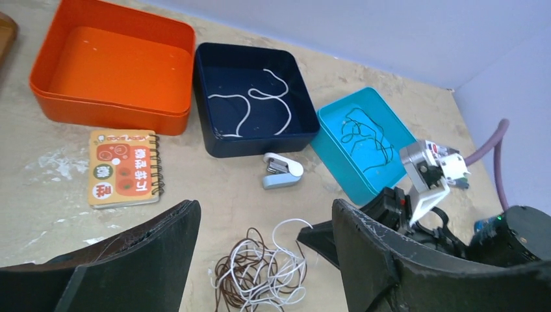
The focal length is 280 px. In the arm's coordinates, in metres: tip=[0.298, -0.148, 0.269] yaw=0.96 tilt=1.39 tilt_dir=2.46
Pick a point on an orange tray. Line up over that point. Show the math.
Orange tray: pixel (114, 67)
Going straight down, the gripper lands at: (195, 275)
Error right in the image: about -0.172 m
Error up in the image: about 0.289 m
Image right, in the arm's axes = (cos(yaw), sin(yaw)) = (cos(0.96), sin(0.96)) = (0.574, 0.819)
Image up, in the arm's axes = (-sin(yaw), cos(yaw)) = (-0.819, 0.574)
Move = error right * image right + error up * image up = -0.172 * (0.574, 0.819) + 0.289 * (-0.819, 0.574) = (-0.335, 0.025) m
Target = tip + move = (0.298, -0.148) + (-0.335, 0.025) = (-0.037, -0.123) m
Length of the move = sqrt((-0.335)^2 + 0.025^2) = 0.336 m
Lined up to begin with (within 0.02 m)? 0.336 >= 0.02, so no
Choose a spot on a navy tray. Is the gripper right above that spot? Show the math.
Navy tray: pixel (230, 64)
Going straight down, the gripper lands at: (195, 275)
Error right in the image: about 0.005 m
Error up in the image: about 0.360 m
Image right, in the arm's axes = (cos(yaw), sin(yaw)) = (cos(0.96), sin(0.96)) = (0.574, 0.819)
Image up, in the arm's axes = (-sin(yaw), cos(yaw)) = (-0.819, 0.574)
Move = error right * image right + error up * image up = 0.005 * (0.574, 0.819) + 0.360 * (-0.819, 0.574) = (-0.292, 0.211) m
Target = tip + move = (0.298, -0.148) + (-0.292, 0.211) = (0.006, 0.063) m
Length of the move = sqrt((-0.292)^2 + 0.211^2) = 0.360 m
Lined up (within 0.02 m)? 0.360 >= 0.02, so no
